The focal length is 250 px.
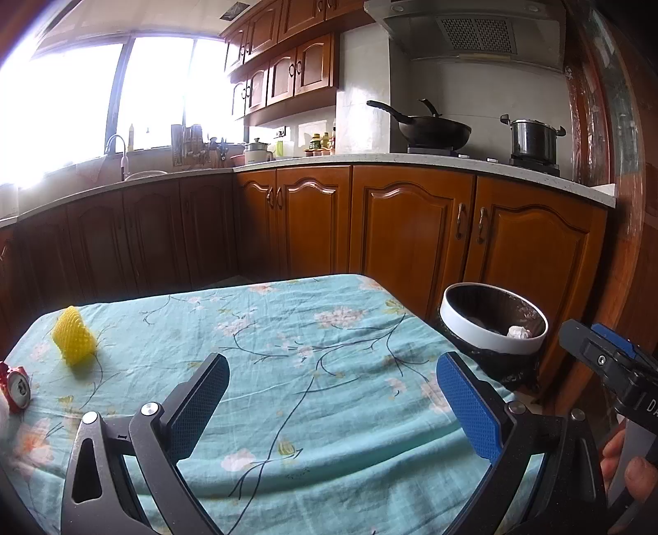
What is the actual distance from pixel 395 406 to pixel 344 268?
0.85 metres

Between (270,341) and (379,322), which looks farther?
(379,322)

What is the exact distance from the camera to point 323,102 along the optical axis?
1.37m

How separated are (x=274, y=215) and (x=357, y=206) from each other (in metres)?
0.51

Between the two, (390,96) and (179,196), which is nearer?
(390,96)

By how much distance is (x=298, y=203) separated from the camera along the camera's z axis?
1125 millimetres

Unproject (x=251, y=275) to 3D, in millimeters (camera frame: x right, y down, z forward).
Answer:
(-525, -36, 1570)

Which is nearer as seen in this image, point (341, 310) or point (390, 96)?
point (341, 310)

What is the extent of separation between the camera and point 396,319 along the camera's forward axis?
1.260ft

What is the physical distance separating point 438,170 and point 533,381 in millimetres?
652

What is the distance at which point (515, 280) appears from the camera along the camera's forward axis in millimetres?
638

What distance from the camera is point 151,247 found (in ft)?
3.77

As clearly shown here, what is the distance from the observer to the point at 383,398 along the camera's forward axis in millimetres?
242

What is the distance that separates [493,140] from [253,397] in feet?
4.50

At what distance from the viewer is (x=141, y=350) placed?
0.925 feet

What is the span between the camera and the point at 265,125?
1.87 metres

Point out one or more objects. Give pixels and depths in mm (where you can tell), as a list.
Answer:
- tap [124, 159]
- crushed red can [15, 385]
- teal floral cloth [288, 329]: 363 mm
- white-rimmed trash bin [494, 325]
- yellow foam fruit net [74, 342]
- pot [533, 140]

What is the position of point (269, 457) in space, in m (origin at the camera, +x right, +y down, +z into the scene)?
(-0.053, 0.149, 0.172)
